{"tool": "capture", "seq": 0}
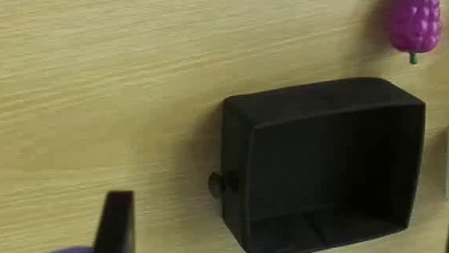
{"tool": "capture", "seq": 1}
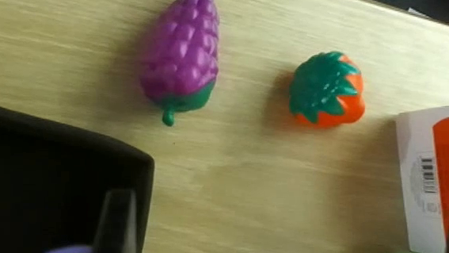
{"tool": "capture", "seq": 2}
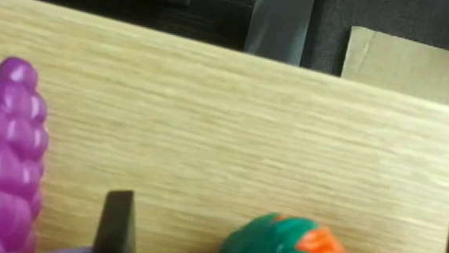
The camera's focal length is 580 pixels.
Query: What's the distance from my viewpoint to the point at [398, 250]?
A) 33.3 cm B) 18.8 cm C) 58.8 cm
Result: B
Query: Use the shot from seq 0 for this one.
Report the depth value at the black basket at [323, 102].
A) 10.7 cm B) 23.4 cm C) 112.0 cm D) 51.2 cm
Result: D
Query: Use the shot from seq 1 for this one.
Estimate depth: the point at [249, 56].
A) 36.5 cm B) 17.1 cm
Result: A
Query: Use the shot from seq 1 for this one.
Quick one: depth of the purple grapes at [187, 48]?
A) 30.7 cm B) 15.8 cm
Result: A
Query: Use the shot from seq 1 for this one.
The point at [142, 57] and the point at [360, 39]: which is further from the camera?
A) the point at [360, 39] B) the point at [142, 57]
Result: A
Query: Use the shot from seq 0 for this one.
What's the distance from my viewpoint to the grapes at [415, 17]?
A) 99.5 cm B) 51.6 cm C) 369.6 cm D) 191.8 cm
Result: B
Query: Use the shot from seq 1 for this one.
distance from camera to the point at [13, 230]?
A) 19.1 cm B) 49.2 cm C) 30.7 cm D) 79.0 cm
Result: C
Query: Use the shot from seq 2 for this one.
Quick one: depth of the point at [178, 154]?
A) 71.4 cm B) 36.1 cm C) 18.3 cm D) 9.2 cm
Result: C
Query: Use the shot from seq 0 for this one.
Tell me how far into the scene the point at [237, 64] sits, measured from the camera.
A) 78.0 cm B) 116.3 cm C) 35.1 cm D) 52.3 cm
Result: D
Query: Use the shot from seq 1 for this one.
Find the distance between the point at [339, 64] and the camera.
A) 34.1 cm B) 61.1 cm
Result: A
